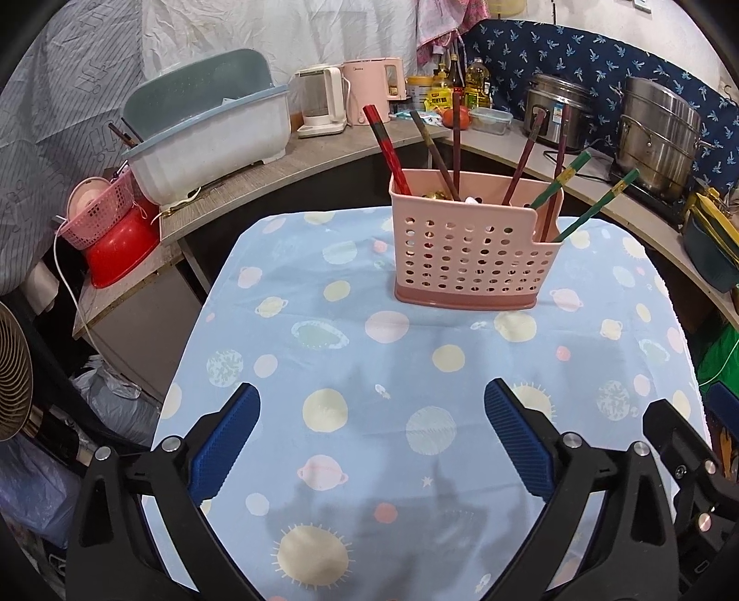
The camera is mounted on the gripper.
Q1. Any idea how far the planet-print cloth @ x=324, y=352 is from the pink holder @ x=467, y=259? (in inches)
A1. 7.2

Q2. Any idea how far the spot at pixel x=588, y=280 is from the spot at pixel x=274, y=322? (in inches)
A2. 17.6

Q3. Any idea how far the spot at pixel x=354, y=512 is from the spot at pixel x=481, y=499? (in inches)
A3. 4.3

